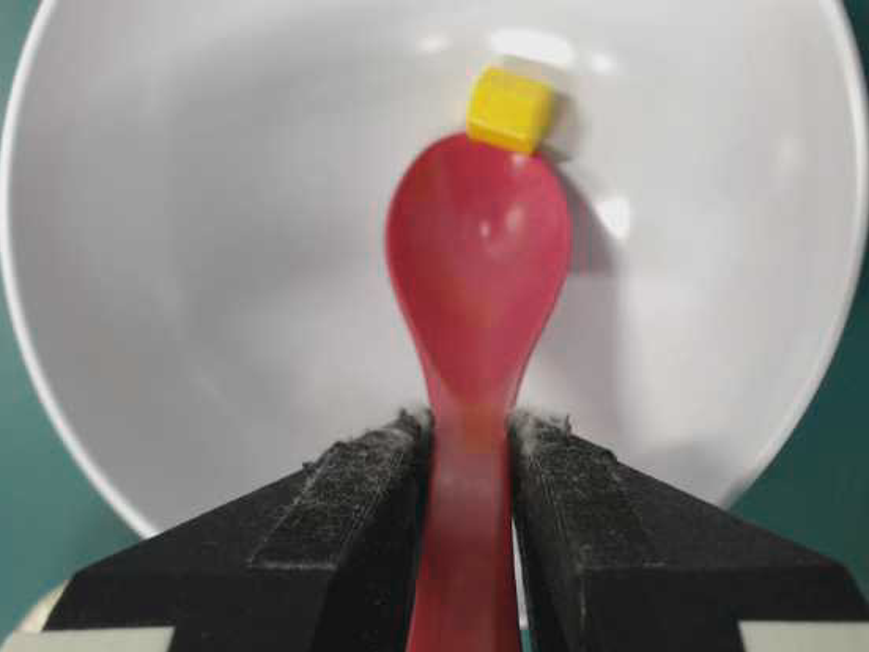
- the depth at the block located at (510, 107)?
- Approx. 21.0 cm.
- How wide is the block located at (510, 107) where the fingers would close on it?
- Approx. 1.8 cm.
